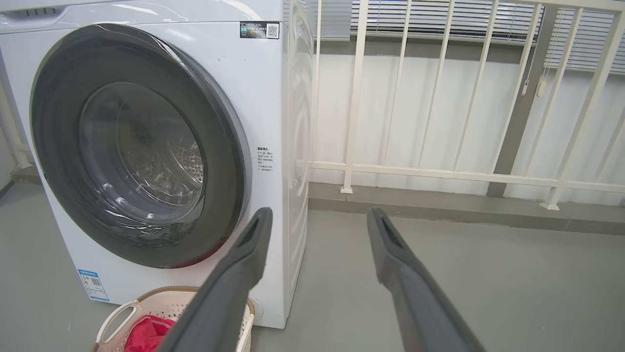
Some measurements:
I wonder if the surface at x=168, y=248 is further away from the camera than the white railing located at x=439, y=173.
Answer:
no
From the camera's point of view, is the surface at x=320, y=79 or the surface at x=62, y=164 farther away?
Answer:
the surface at x=320, y=79
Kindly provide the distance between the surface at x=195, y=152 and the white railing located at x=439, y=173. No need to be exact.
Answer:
1.3 meters
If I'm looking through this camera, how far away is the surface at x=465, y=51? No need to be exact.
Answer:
1.3 meters
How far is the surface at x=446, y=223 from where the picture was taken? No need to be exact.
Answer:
1.3 meters
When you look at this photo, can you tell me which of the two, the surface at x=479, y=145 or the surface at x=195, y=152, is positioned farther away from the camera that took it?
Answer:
the surface at x=479, y=145
